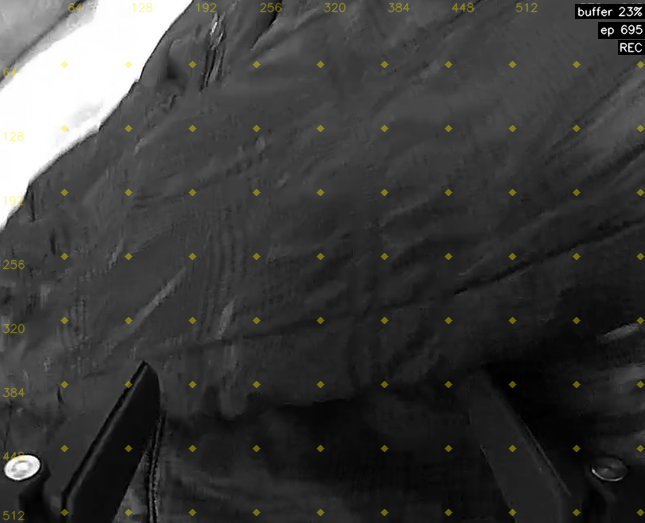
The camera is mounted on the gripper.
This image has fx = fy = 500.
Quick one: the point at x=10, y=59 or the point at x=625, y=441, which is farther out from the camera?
The point at x=10, y=59 is further away.

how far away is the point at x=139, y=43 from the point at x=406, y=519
Straight line: 0.502 metres.

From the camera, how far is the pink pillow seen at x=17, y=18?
Approximately 0.457 metres.

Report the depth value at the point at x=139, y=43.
Close to 0.463 metres.

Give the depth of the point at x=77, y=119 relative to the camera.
It's 0.463 metres away.

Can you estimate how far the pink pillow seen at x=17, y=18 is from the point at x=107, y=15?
Estimated: 0.116 metres.

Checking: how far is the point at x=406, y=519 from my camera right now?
0.120 metres, roughly.

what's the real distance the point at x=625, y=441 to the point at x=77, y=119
Approximately 0.526 metres.

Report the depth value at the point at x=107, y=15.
It's 0.493 metres away.

